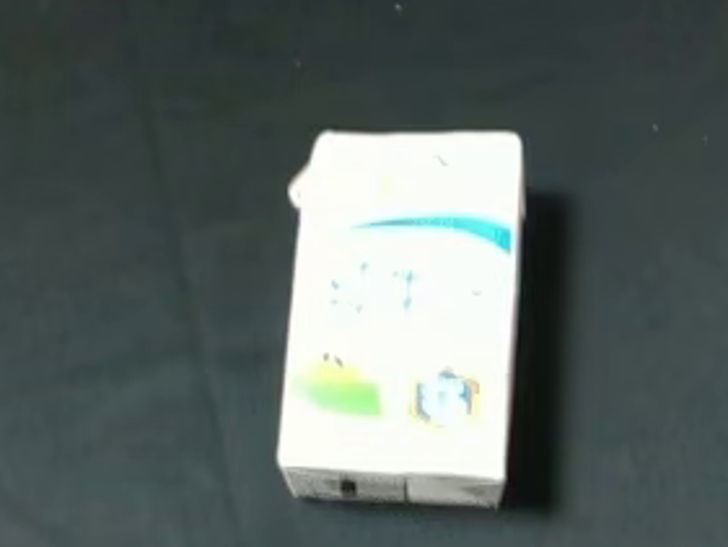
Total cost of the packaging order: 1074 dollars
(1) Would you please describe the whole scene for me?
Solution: A white box-shaped carton lies on a dark, cloth-like surface. Its overexposed front has a blue curved stripe, a green and yellow patch and a small blue picture, and a shadow falls along its right side.
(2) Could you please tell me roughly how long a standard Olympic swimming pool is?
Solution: 50 metres long.
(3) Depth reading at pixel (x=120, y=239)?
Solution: 0.530 m
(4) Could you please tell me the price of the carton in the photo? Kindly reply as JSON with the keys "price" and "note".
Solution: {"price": null, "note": "The price can't be told from the photo."}
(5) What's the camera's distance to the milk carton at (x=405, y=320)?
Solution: 0.462 m
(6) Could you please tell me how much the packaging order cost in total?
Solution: The packaging order cost 1074 dollars in total.
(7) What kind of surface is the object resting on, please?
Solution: It is resting on a dark, fabric-like surface.
